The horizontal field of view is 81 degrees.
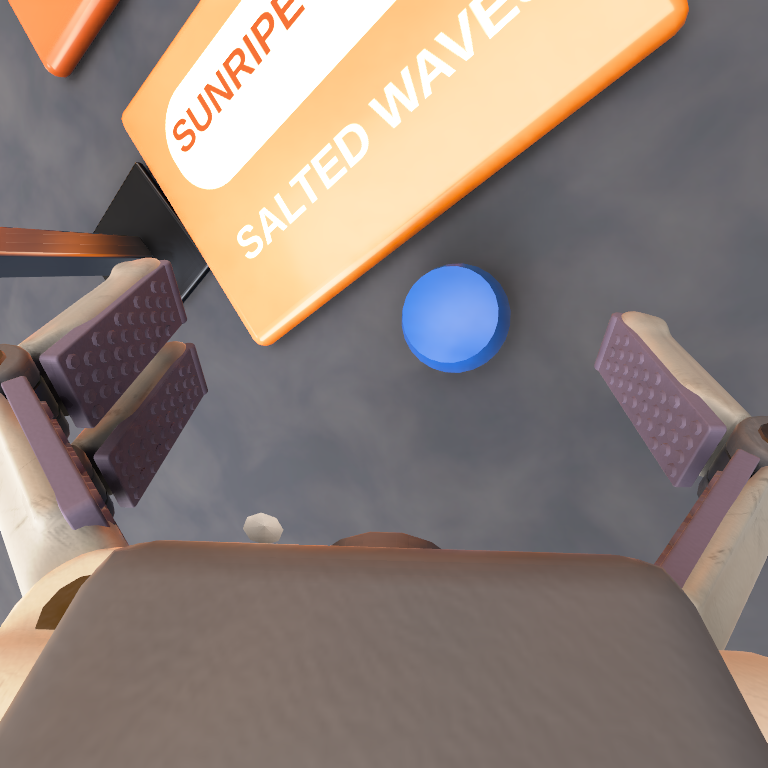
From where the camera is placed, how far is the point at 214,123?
205 millimetres

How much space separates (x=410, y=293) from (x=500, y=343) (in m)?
0.040

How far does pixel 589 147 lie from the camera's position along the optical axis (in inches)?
6.47

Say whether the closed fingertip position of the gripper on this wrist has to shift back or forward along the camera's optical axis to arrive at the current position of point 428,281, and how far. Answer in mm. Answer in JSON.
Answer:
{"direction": "forward", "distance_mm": 36}

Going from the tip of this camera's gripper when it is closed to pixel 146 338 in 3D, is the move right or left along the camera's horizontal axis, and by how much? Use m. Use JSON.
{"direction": "left", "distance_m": 0.062}

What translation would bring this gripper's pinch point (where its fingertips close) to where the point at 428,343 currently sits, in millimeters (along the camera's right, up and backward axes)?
(14, 1, -37)

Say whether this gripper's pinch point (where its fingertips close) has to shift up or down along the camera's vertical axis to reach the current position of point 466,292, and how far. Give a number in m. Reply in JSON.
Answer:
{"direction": "up", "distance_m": 0.019}

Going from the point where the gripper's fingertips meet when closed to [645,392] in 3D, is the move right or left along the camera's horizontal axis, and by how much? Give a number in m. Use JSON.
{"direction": "right", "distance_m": 0.060}

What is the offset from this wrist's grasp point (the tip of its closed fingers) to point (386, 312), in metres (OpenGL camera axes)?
(-0.002, 0.019, -0.078)

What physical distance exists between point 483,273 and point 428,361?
39mm

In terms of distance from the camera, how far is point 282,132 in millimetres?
193

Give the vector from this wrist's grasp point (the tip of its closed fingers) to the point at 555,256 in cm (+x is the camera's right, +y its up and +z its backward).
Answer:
(6.5, 3.6, -4.5)

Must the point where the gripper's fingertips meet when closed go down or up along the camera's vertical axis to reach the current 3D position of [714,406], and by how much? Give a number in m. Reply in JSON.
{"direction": "down", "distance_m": 0.019}

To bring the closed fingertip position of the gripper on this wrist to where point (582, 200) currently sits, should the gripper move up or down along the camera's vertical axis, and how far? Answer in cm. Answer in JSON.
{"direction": "up", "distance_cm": 5.5}

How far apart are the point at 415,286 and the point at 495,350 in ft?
0.130

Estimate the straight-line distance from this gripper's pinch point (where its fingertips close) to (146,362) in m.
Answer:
0.066

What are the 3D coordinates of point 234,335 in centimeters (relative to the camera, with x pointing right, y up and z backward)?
(-8.3, 2.7, -24.7)

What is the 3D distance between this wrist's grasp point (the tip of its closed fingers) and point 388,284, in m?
0.081

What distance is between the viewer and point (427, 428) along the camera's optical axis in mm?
216

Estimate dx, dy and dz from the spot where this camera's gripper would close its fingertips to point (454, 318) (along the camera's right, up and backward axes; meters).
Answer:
(0.023, 0.009, -0.031)
